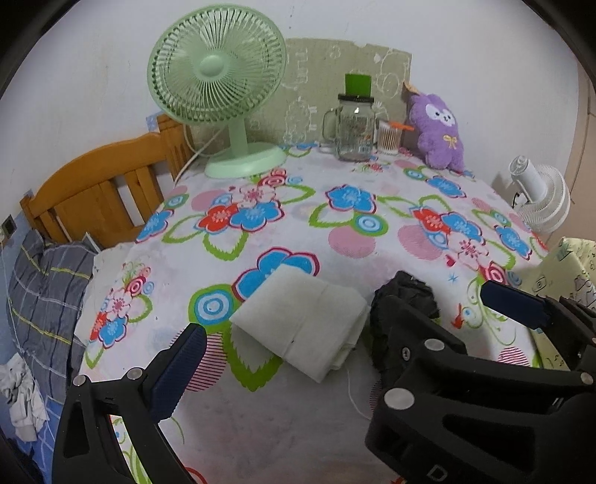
### Looking at this photo, what's the depth of the spot at column 325, row 348?
approx. 14.7 cm

### Between the spot at column 165, row 298 and the folded white cloth located at column 305, row 328, what's the distance?
approx. 15.1 cm

### Tell me the distance from the viewpoint to the folded white cloth located at column 305, row 328.
approx. 15.7 cm

### Which of the spot at column 231, row 268 and the spot at column 165, row 429 is at the front, depth-wise?
the spot at column 165, row 429

### Which sits in front relative to the camera, the spot at column 279, row 79 or the spot at column 196, row 435?
the spot at column 196, row 435

### Out of the spot at column 165, row 298 and the spot at column 237, row 400, which one is the farther away?
the spot at column 165, row 298

